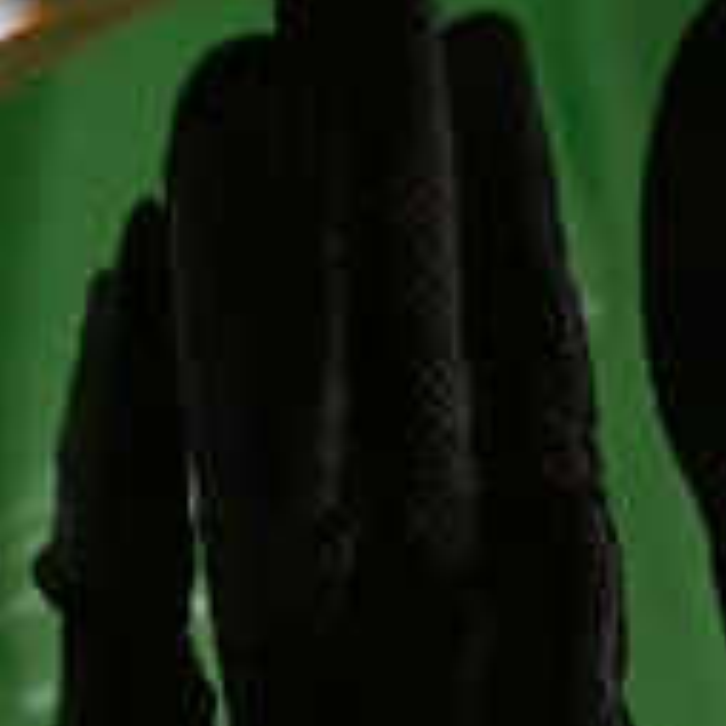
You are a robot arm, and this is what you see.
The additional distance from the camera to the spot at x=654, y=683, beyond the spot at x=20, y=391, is 0.2m.
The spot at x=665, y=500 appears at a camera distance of 1.4m.
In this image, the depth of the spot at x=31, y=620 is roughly 1.2m.
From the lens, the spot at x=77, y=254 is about 1.2m away.
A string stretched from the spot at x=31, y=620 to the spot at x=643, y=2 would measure 1.4m.
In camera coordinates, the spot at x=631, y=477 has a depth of 1.4m.
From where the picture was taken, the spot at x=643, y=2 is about 1.3m away.
